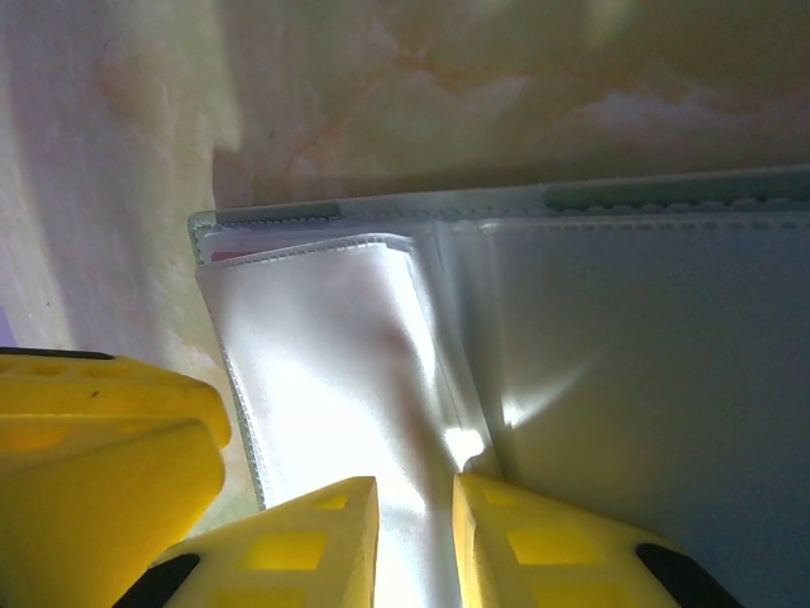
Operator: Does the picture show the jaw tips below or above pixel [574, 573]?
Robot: above
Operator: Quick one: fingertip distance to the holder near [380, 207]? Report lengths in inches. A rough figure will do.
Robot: approximately 2 in
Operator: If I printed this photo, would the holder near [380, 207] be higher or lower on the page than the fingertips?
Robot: higher
